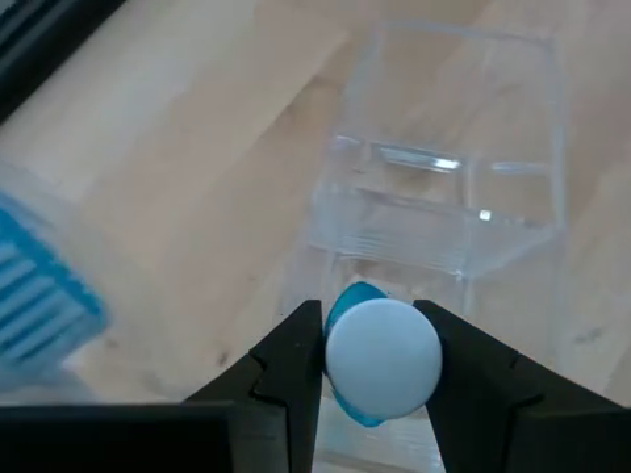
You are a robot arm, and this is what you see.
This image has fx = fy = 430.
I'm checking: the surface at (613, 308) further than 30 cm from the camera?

Nope.

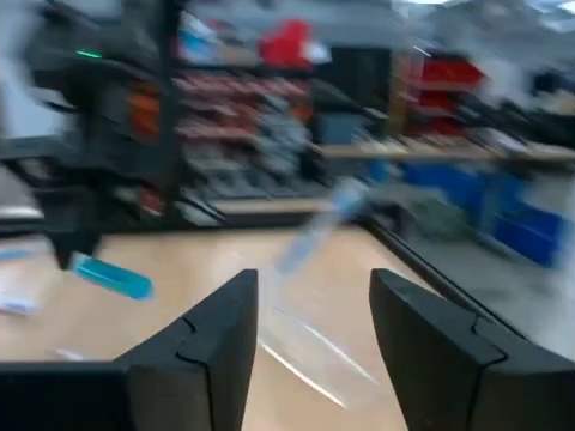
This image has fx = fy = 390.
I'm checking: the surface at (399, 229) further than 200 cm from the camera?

Nope.

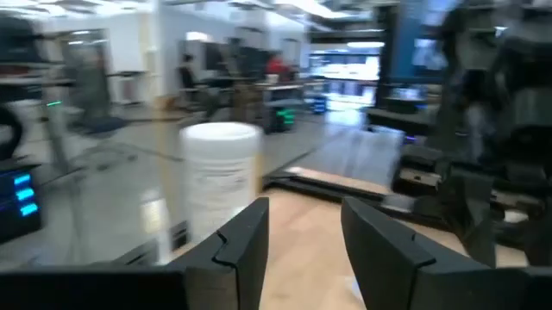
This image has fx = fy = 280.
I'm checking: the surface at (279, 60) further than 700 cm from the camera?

Nope.

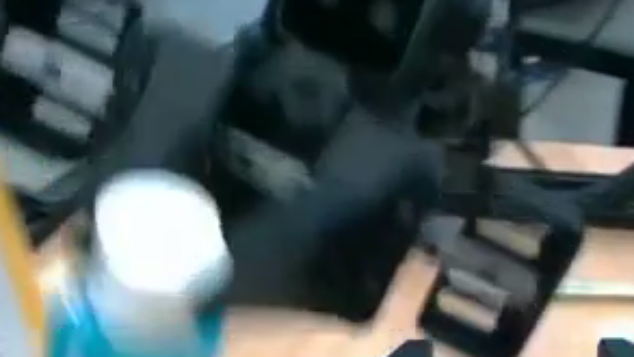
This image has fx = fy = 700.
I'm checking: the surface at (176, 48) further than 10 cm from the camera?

Yep.

